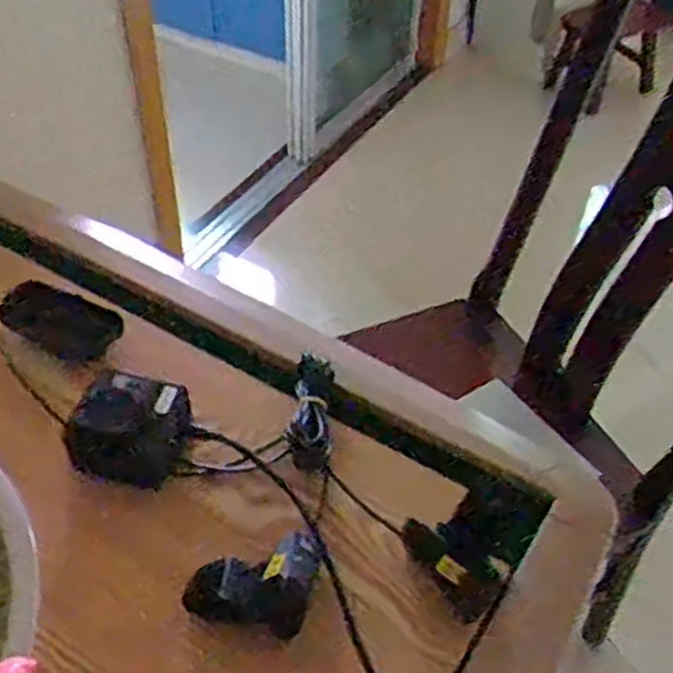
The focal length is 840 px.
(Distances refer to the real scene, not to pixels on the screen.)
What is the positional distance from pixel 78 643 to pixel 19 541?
10.0 centimetres

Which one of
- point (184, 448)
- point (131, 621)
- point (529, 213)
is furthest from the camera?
point (529, 213)

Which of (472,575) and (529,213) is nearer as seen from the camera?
(472,575)

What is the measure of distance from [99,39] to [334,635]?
4.025ft

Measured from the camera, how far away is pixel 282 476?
634mm

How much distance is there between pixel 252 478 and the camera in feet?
2.074

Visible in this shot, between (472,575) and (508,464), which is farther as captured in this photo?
(508,464)

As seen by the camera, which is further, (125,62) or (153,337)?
(125,62)

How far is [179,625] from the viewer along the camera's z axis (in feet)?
1.850

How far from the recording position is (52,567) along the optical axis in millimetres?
601

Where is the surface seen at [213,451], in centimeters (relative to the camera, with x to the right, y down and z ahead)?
(-9.5, 8.8, 64.2)

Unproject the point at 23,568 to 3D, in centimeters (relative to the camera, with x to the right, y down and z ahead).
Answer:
(-19.0, 14.1, 50.0)

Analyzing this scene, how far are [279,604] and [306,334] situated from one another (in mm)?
282

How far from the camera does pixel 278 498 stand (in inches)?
24.48

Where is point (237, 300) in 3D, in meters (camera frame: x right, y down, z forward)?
(-0.097, -0.035, 0.816)

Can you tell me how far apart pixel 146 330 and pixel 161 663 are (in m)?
0.305

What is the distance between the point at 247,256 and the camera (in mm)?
2369

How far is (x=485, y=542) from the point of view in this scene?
1.977ft

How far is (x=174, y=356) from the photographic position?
29.28 inches

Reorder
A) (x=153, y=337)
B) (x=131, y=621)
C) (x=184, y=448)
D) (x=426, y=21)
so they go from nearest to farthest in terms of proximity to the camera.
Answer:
1. (x=131, y=621)
2. (x=184, y=448)
3. (x=153, y=337)
4. (x=426, y=21)

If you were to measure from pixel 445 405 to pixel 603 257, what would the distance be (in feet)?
0.932

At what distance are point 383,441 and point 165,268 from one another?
1.033ft

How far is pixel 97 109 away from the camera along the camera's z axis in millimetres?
1584
